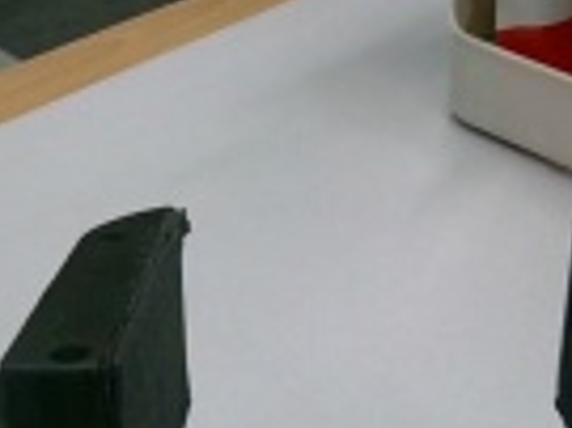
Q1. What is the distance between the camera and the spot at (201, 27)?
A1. 23.0in

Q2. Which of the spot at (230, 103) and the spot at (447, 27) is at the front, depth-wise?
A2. the spot at (230, 103)

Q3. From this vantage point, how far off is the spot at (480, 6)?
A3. 17.3in

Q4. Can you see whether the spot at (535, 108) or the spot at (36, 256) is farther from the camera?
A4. the spot at (535, 108)

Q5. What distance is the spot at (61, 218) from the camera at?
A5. 15.3in

